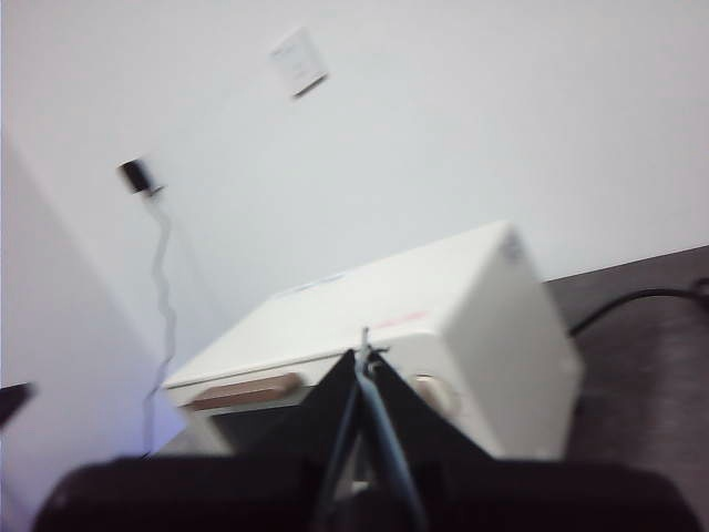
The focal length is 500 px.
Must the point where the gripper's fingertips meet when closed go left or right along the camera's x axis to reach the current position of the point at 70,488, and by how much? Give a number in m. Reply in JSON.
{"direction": "left", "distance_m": 0.031}

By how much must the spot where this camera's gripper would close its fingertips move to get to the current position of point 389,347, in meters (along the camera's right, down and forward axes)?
(0.018, 0.032, 0.215)

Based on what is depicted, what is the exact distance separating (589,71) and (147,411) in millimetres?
1178

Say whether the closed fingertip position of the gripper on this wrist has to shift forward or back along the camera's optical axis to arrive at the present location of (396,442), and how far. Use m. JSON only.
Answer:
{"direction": "back", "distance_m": 0.049}

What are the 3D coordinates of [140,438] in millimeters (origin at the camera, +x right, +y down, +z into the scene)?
(-539, 421, 1213)

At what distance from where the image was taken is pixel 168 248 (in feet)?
3.603

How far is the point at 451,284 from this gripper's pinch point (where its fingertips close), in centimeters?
26.0

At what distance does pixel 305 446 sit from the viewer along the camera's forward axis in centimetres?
8.2

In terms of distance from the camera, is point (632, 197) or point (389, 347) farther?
point (632, 197)

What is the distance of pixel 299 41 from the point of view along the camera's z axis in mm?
784

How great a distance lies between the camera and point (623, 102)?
0.636 meters

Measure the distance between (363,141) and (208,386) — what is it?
48.5 cm

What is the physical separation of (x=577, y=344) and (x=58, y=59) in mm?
1083

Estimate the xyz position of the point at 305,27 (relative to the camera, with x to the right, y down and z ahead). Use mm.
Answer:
(-89, -364, 770)

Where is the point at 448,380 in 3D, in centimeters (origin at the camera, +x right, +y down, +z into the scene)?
(5.7, 7.9, 33.7)

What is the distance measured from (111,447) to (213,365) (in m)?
0.873

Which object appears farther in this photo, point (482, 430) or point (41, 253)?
point (41, 253)

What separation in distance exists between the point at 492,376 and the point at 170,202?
864 millimetres

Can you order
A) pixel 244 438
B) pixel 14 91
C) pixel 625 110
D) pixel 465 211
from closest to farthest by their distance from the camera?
1. pixel 244 438
2. pixel 625 110
3. pixel 465 211
4. pixel 14 91

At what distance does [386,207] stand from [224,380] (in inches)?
18.52

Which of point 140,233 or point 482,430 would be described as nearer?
point 482,430

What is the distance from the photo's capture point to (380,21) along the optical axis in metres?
0.720

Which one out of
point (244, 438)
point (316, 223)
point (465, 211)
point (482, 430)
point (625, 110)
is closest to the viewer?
point (482, 430)

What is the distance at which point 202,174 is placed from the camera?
978 mm

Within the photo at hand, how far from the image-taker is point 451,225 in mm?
814

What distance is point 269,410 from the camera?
17.67 inches

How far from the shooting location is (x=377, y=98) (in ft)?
2.531
